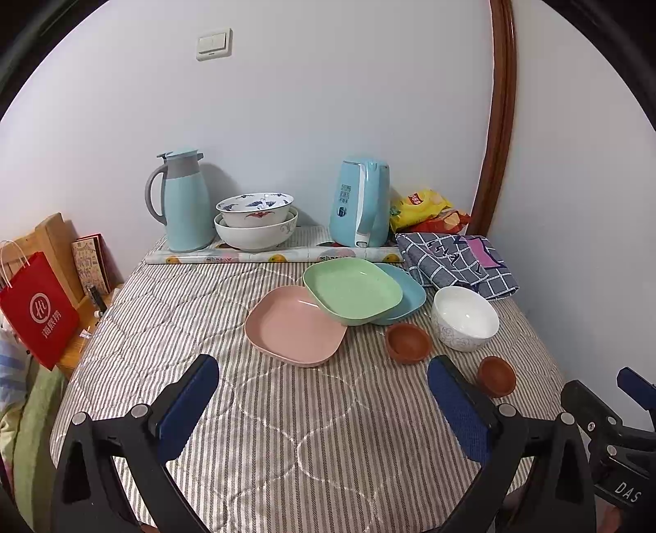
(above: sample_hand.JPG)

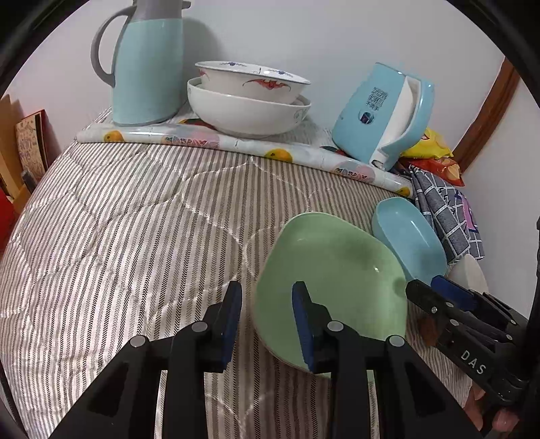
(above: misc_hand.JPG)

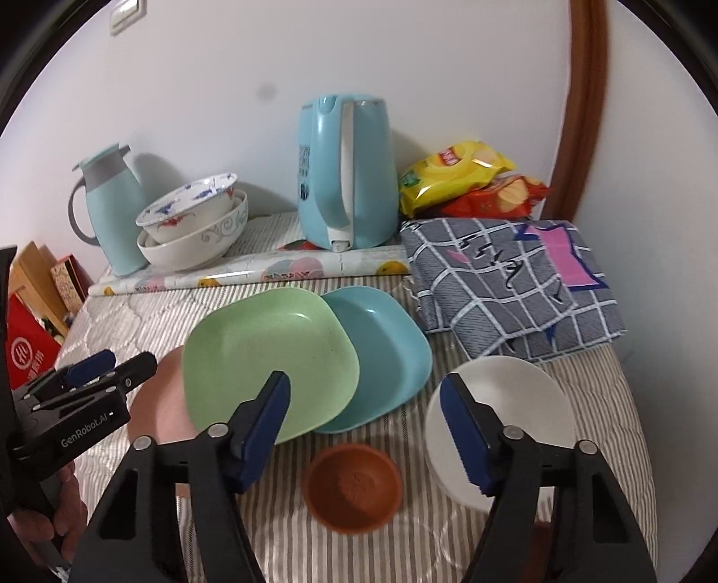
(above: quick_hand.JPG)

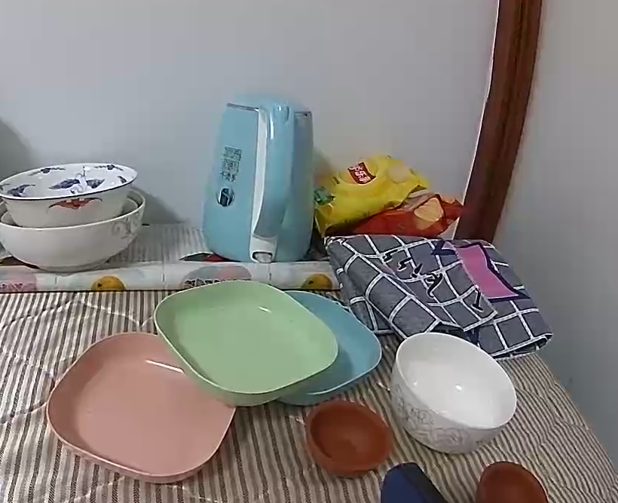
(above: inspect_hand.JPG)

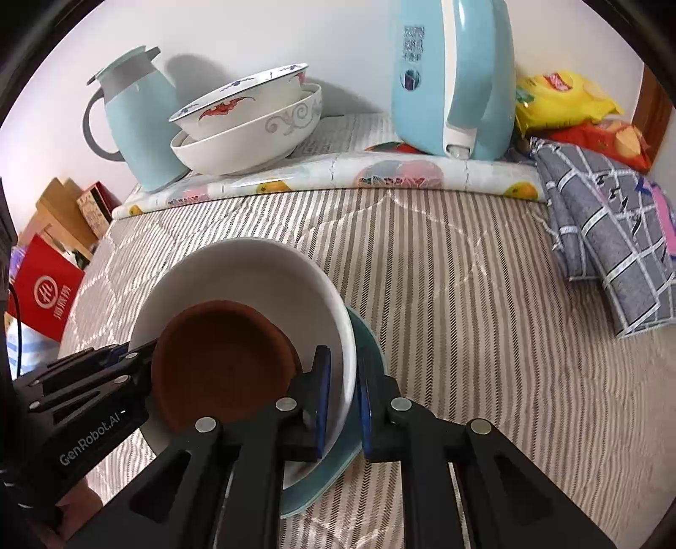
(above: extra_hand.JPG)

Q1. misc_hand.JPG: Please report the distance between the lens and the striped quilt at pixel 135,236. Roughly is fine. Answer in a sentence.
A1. The striped quilt at pixel 135,236 is at a depth of 168mm.

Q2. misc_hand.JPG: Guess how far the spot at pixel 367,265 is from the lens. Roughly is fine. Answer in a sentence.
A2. The z-distance from the camera to the spot at pixel 367,265 is 194mm.

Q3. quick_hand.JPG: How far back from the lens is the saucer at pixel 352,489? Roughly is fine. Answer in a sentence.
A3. The depth at the saucer at pixel 352,489 is 184mm.

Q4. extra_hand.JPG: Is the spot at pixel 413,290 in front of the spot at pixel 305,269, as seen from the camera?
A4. No.

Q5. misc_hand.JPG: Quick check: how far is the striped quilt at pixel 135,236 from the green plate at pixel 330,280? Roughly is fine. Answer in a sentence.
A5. The segment joining the striped quilt at pixel 135,236 and the green plate at pixel 330,280 has a length of 187mm.

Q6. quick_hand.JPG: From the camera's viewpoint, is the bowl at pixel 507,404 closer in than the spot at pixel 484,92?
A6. Yes.

